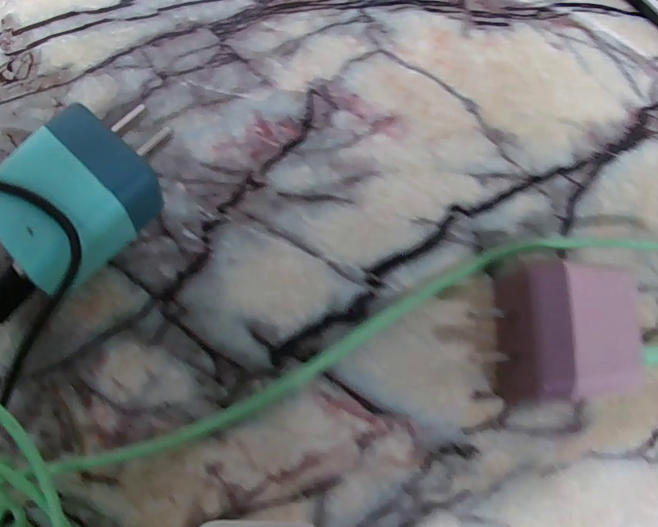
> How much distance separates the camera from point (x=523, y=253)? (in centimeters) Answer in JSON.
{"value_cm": 17.3}
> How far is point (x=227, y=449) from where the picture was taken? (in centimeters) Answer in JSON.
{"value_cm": 14.1}
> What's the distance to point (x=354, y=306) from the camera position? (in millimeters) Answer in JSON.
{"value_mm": 159}
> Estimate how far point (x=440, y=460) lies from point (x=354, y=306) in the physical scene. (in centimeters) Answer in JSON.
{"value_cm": 5.5}
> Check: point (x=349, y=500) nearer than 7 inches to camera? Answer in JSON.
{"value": true}
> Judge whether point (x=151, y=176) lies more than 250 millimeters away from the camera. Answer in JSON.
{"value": false}
